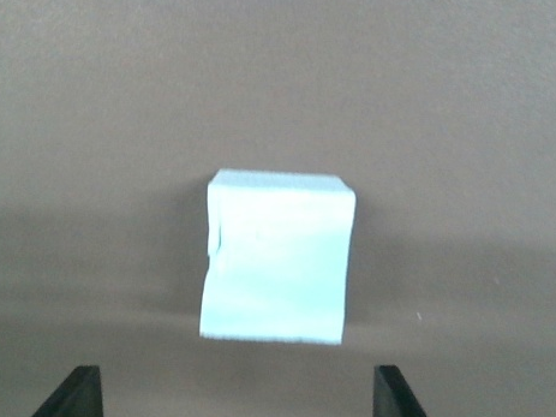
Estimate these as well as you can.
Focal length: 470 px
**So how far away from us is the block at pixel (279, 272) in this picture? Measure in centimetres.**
approximately 19.0 centimetres

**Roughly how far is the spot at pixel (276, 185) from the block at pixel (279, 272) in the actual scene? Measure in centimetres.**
approximately 3.6 centimetres

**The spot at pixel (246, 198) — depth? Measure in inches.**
approximately 7.3 inches

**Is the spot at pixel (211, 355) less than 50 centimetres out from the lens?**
yes

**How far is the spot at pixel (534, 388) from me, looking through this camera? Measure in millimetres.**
approximately 264 millimetres

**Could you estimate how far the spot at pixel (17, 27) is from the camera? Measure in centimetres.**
approximately 21.0 centimetres

